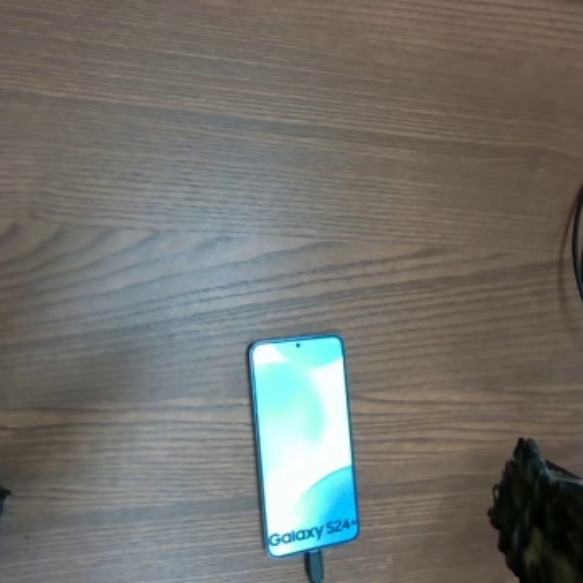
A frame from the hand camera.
- i need the depth for the phone
Give it in centimetres.
- approx. 39.6 centimeters
- Estimate the actual length of the phone. Give it in centimetres.
- approx. 15.8 centimeters
